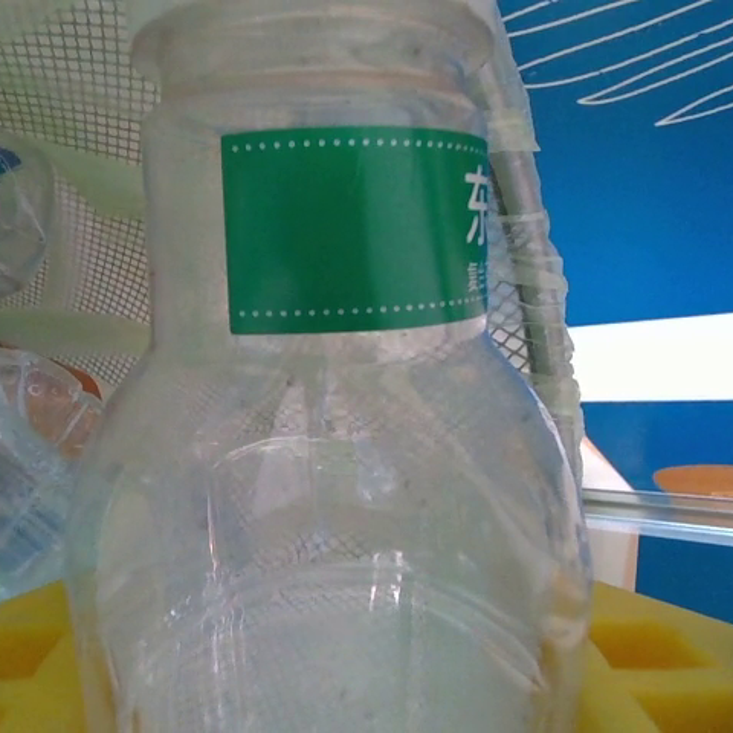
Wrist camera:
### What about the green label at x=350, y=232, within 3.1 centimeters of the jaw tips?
No

